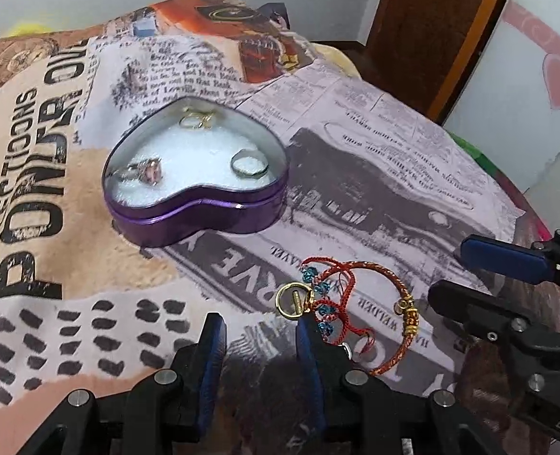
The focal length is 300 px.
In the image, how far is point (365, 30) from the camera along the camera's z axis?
1737mm

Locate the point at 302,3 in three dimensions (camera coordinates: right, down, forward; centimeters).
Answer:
(15.8, -135.3, 139.3)

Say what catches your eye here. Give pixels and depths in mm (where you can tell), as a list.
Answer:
- purple heart-shaped tin (213,217): 152 mm
- plain silver ring (250,164)
- pink stone (146,172): 148 mm

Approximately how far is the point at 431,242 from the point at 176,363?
0.154 meters

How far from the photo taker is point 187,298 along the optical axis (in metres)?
0.133

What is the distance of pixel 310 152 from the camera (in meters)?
0.206

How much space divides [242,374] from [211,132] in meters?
0.142

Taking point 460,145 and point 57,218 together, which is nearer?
point 57,218

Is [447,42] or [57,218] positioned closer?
[57,218]

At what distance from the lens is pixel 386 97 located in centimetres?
29.4

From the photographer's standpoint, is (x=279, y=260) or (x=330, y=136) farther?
(x=330, y=136)

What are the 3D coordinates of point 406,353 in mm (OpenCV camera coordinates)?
(63, 60, 125)

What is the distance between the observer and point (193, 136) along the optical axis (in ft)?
0.573

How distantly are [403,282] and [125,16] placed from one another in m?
0.817

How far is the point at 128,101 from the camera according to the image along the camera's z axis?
0.639 ft

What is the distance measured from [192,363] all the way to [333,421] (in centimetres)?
4.7

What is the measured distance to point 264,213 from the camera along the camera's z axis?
156mm

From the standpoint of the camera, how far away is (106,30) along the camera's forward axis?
18.71 inches
